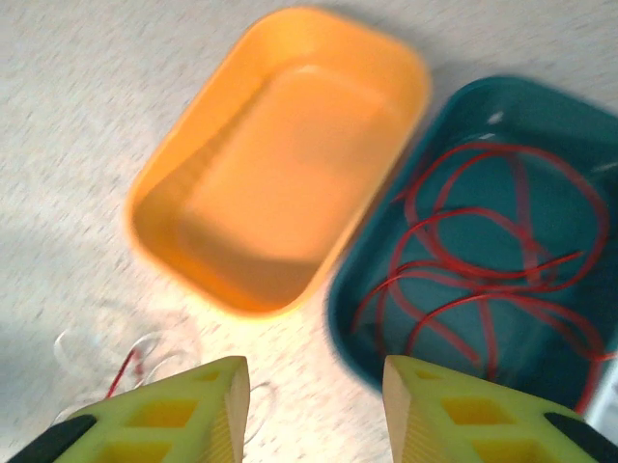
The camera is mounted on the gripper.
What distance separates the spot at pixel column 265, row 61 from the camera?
Somewhere near 33.9 cm.
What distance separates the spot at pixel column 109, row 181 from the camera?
Somewhere near 36.7 cm.
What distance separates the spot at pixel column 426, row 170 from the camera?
Somewhere near 31.3 cm.
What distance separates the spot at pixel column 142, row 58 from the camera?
Somewhere near 40.0 cm.
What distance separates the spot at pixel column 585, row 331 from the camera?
Somewhere near 24.4 cm.
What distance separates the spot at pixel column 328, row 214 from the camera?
Somewhere near 32.6 cm.
